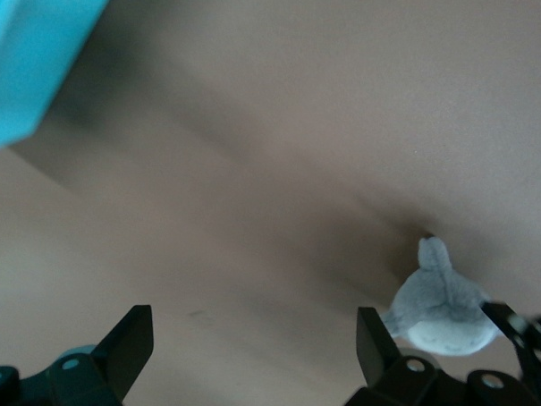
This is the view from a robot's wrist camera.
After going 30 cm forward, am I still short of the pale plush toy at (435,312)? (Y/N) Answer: N
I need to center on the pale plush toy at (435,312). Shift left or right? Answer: Easy: right.
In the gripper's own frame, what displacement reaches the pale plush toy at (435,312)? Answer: Shift 15.0 cm to the right, 5.2 cm down and 13.4 cm forward.
